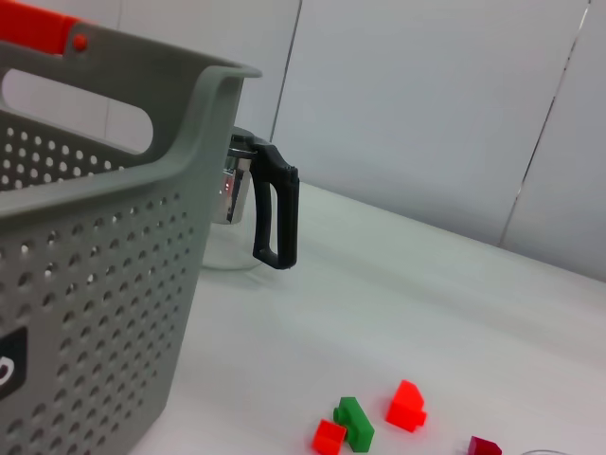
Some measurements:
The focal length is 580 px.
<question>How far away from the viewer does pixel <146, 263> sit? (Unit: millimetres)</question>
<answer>Around 236 millimetres.</answer>
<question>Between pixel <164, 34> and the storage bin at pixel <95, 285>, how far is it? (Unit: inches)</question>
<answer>Close to 30.1 inches.</answer>
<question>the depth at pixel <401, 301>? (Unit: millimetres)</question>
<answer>Roughly 554 millimetres.</answer>
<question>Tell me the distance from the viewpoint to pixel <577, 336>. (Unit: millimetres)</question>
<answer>578 millimetres.</answer>
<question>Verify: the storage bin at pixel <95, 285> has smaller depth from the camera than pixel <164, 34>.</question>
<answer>yep</answer>
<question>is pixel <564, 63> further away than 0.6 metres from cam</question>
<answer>yep</answer>
